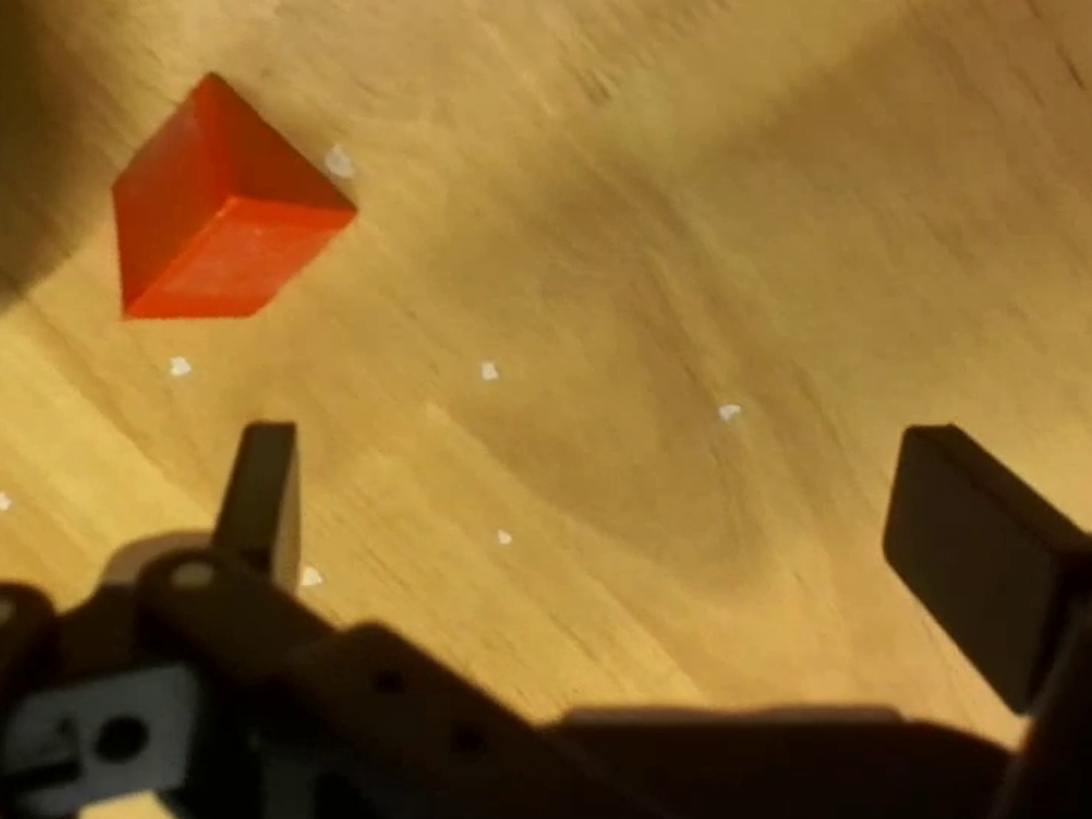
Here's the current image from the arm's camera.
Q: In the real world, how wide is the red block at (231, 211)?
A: 5.3 cm
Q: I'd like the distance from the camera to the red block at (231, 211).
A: 22.1 cm
